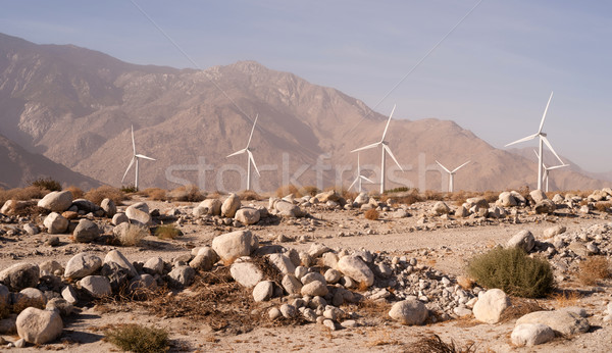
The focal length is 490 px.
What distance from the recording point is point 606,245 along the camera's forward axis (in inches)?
742

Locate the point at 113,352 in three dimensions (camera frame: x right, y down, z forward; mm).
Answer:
(-3993, 3654, 10117)

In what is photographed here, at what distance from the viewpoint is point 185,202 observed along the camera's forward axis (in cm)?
3338

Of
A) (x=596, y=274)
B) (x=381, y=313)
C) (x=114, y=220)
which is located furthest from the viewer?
(x=114, y=220)

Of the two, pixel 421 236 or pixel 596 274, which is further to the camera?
pixel 421 236

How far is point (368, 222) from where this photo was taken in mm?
27000

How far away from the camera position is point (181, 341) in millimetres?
10844

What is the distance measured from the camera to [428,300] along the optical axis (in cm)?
1362

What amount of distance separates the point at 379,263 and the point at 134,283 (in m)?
7.25

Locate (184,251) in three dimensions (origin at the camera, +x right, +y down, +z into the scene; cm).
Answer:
(-499, 307, 1994)

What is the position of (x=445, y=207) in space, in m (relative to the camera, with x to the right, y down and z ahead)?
(8.20, 1.83, 28.67)

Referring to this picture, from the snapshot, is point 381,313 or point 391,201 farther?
point 391,201

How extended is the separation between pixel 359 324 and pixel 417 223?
1559 centimetres

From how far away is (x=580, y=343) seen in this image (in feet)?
30.2

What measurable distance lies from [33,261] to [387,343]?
1301cm

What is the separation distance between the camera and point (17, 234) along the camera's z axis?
20.2m

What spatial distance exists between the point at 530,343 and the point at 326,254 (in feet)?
23.6

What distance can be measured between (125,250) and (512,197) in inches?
922

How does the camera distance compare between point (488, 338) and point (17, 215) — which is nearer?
point (488, 338)

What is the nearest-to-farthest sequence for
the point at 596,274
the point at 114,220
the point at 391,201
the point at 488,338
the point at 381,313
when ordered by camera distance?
the point at 488,338 < the point at 381,313 < the point at 596,274 < the point at 114,220 < the point at 391,201

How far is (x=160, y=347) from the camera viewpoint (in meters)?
10.1

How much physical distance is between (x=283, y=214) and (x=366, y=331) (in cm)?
1539

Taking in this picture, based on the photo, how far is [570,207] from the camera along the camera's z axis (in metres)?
30.6
